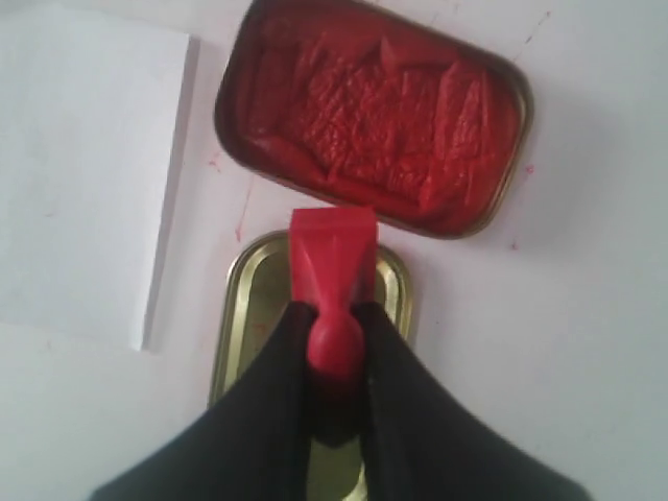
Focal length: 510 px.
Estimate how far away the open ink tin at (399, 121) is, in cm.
22.7
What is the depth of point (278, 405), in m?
0.082
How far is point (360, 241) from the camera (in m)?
0.117
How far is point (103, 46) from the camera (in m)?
0.235
